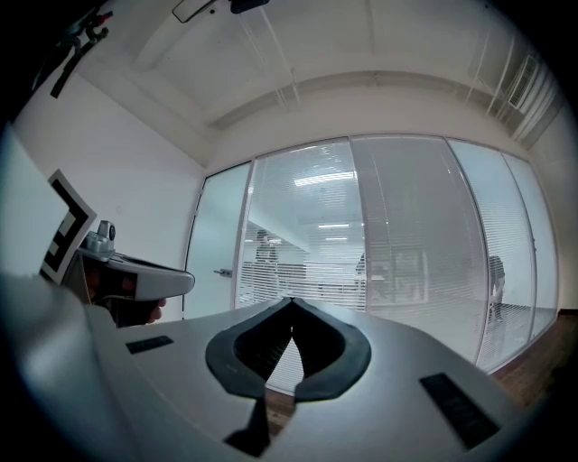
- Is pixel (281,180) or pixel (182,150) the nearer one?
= pixel (281,180)
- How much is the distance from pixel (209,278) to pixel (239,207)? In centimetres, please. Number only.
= 84
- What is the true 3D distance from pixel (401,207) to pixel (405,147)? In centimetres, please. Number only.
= 66
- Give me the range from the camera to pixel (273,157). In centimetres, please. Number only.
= 144
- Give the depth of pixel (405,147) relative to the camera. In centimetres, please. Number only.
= 91
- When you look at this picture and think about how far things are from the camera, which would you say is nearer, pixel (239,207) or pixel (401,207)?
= pixel (401,207)
